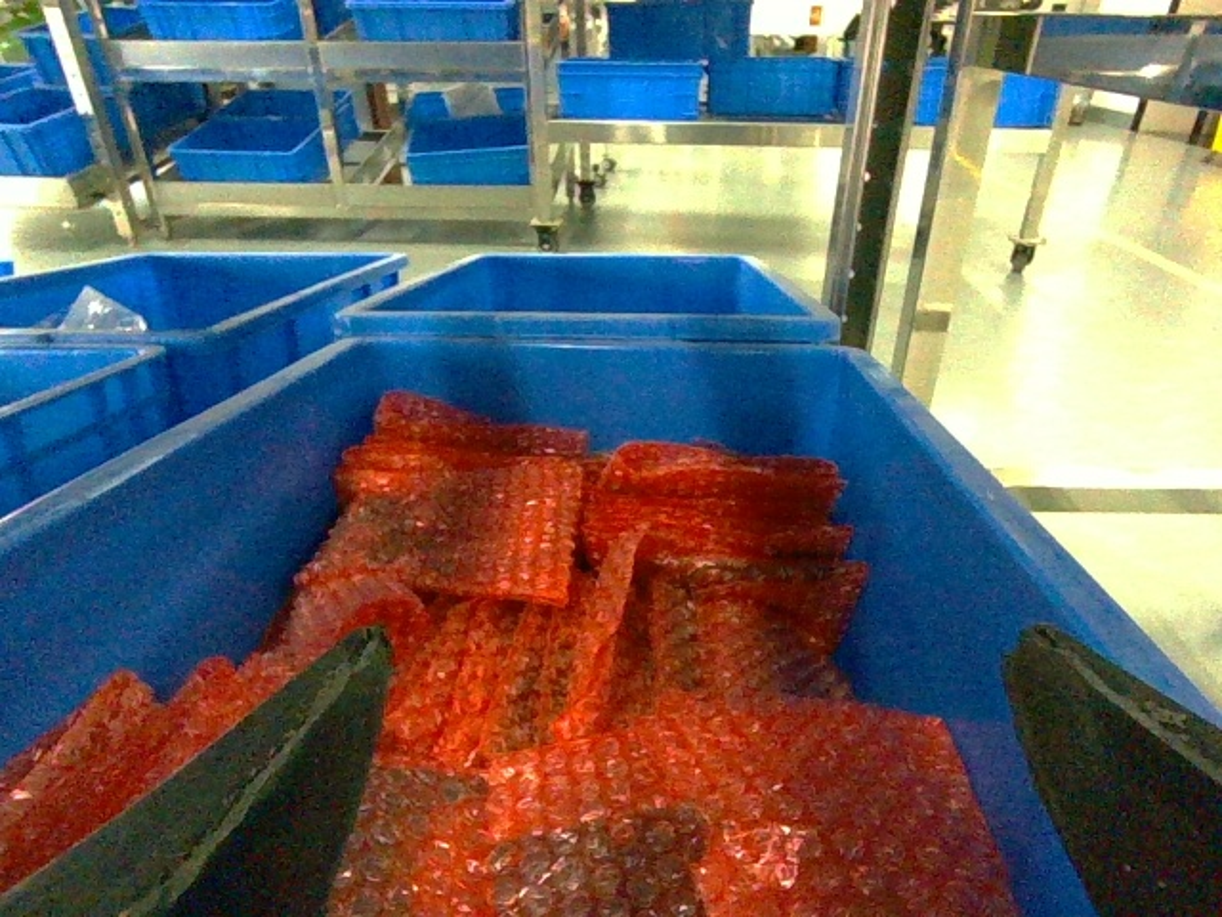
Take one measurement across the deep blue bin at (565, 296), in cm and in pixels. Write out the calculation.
True span ≈ 35.2 cm
Opposite edges: (379, 294), (814, 300)
Apparent span = √((814 − 379)² + (300 − 294)²) = 435 px
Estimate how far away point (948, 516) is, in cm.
30.3
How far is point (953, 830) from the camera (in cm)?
23.3
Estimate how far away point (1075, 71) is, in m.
0.559
